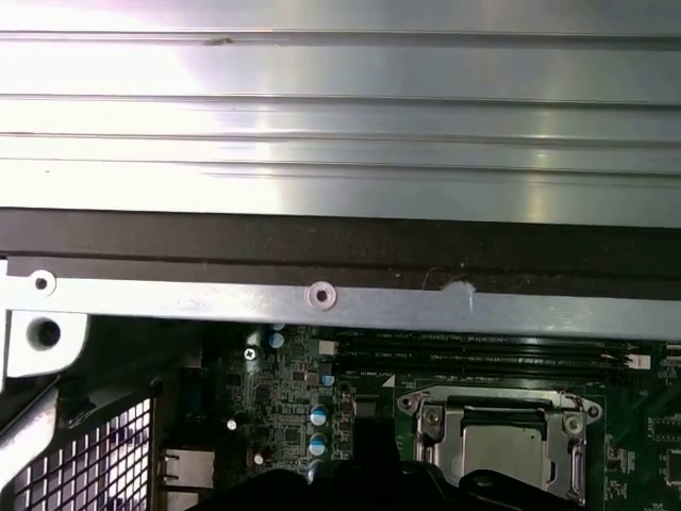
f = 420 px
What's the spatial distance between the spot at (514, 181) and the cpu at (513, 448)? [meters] ~0.144 metres
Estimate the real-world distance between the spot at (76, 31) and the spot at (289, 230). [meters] ~0.268 metres
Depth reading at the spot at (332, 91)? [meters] ~0.245 metres
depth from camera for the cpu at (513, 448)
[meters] ~0.205 metres
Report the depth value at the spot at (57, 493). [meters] ~0.128 metres
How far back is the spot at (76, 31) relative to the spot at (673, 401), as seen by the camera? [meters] ~0.040 metres
